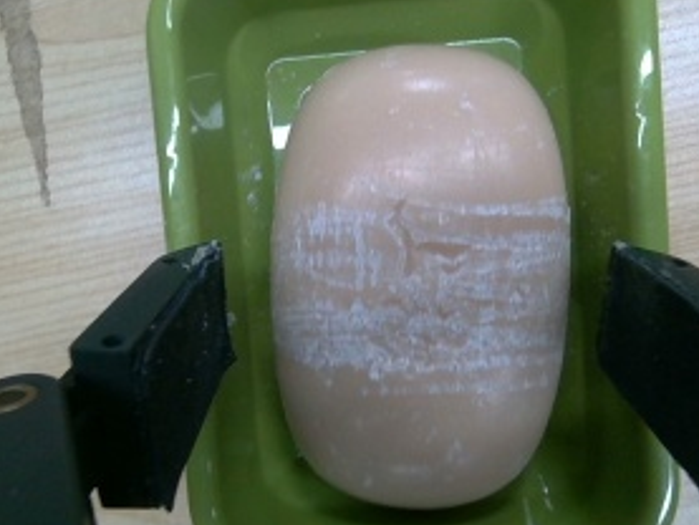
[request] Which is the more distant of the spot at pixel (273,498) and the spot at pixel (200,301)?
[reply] My answer is the spot at pixel (273,498).
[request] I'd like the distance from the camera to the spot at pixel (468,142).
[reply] 8.5 centimeters.
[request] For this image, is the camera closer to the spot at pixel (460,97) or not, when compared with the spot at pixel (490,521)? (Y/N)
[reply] Y.
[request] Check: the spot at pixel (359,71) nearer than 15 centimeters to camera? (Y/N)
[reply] Y.
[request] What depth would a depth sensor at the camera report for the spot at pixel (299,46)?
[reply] 12.9 centimeters or so.
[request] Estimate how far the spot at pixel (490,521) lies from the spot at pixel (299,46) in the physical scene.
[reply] That's roughly 11.3 centimeters.
